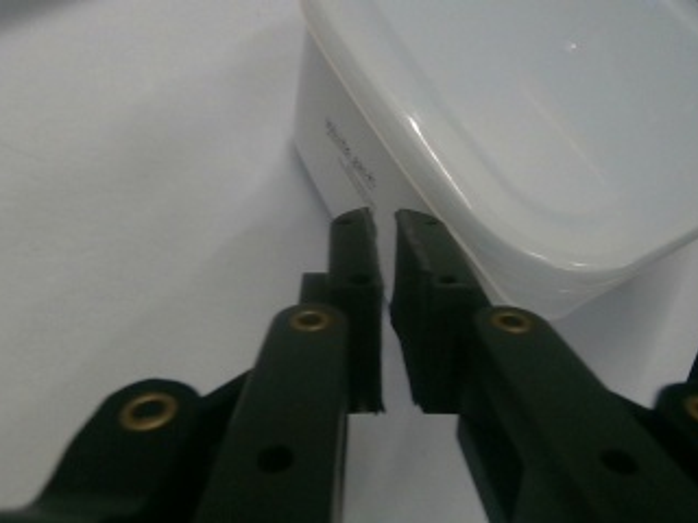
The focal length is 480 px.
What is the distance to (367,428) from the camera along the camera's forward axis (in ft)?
0.43

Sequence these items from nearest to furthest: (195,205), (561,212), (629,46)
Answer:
(561,212), (629,46), (195,205)

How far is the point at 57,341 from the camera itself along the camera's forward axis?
12.2 cm

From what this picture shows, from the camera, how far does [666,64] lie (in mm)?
122

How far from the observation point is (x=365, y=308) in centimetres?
8.0

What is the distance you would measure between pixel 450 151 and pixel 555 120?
3.0 centimetres

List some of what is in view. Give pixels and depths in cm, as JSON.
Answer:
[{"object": "container", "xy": [544, 131], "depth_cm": 10.4}]

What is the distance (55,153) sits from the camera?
0.15 m

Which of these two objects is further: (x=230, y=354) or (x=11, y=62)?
(x=11, y=62)

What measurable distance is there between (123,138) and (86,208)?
2.9cm

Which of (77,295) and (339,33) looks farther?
(77,295)

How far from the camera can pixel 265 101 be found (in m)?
0.18

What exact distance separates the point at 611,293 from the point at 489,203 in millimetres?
108

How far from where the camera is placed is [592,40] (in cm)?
12.2

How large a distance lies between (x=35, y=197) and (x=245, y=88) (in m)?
0.08

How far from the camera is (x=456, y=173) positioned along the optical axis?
9.3cm

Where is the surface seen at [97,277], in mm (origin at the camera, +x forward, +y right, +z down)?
(132, -70, 5)

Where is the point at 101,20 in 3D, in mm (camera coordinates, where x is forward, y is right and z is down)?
(177, -93, -91)
